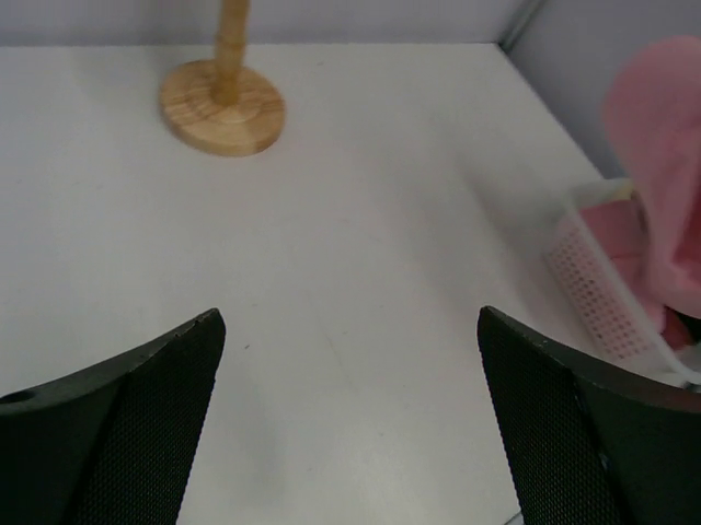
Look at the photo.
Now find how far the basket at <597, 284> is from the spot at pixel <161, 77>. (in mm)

615 mm

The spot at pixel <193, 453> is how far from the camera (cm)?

12.3 cm

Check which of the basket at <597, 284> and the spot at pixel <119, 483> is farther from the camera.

the basket at <597, 284>

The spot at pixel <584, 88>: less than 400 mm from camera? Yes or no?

no

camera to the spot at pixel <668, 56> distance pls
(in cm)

36.6 cm

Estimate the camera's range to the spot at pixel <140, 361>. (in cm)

9.6 cm

